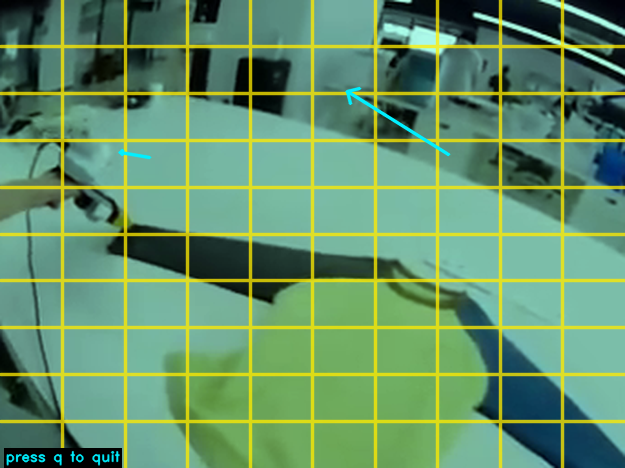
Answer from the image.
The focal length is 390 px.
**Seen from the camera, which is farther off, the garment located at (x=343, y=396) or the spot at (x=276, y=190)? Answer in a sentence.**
In this photo, of the garment located at (x=343, y=396) and the spot at (x=276, y=190), the more distant one is the spot at (x=276, y=190).

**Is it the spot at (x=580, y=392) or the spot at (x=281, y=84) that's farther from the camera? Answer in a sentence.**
For the spot at (x=580, y=392) versus the spot at (x=281, y=84), the deeper object is the spot at (x=281, y=84).

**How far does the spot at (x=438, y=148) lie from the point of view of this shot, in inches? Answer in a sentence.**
The camera is separated from the spot at (x=438, y=148) by 96.3 inches.

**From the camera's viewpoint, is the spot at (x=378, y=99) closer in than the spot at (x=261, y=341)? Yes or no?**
no

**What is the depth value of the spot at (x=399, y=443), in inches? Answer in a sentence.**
The distance from the camera to the spot at (x=399, y=443) is 13.0 inches.

